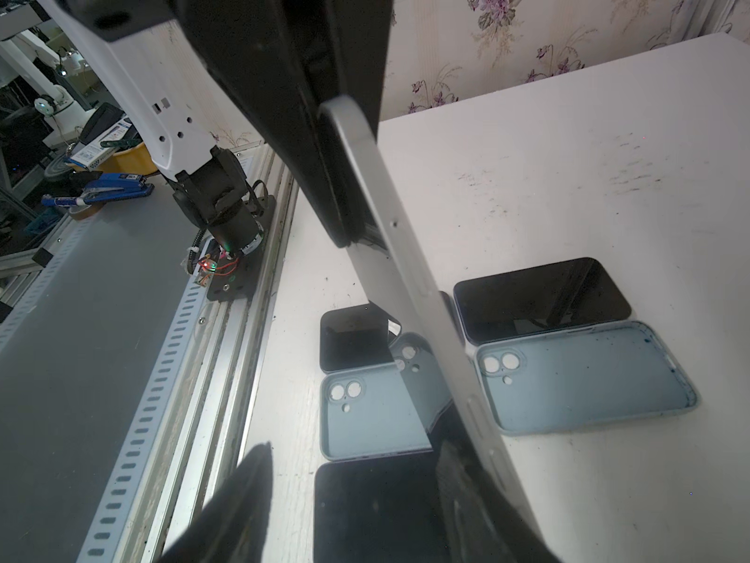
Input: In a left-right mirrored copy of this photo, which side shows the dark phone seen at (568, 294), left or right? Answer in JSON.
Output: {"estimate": "left"}
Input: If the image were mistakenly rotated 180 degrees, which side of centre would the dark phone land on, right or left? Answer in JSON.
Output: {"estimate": "left"}
